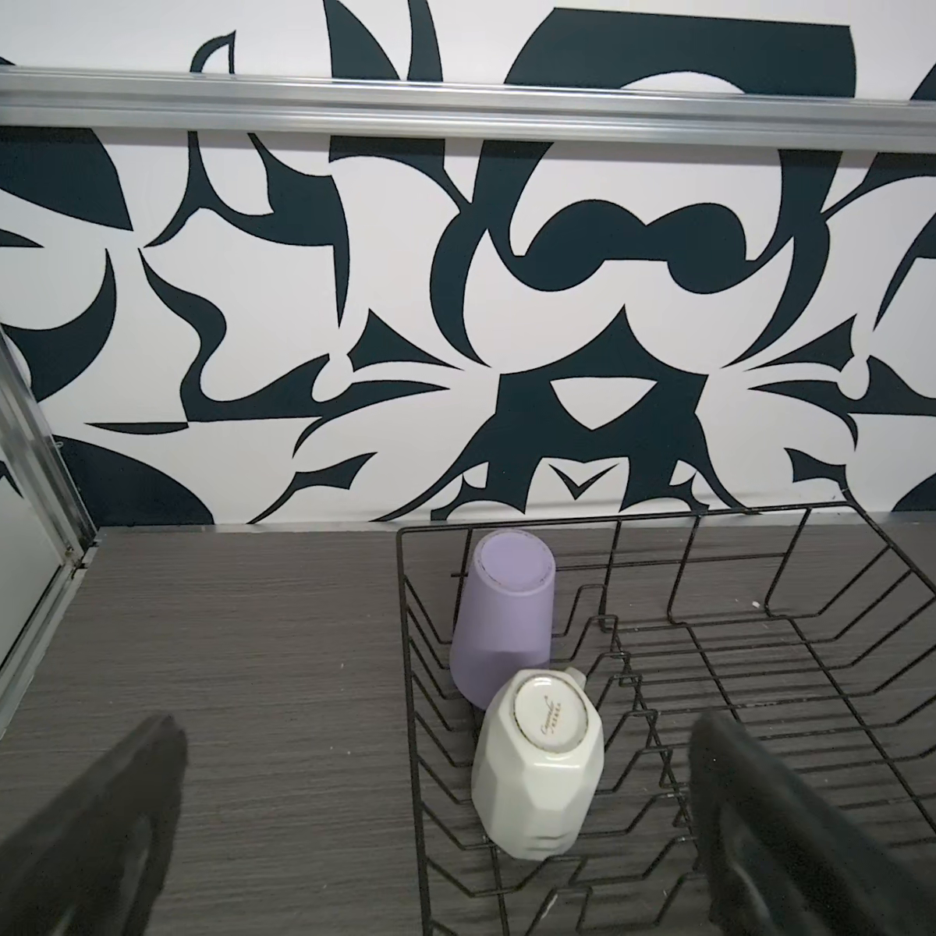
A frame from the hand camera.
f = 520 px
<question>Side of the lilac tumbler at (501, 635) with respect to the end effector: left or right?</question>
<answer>Right.</answer>
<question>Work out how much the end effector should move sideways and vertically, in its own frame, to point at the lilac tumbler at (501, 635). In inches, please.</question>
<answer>Right by 2.2 in, down by 7.8 in.</answer>
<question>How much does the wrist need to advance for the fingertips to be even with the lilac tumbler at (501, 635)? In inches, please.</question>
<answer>About 8.7 in.</answer>
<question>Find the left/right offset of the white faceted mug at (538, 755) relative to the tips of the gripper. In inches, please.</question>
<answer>Right by 2.5 in.</answer>
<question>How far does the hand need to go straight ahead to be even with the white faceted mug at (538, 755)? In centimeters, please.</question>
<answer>About 12.9 cm.</answer>
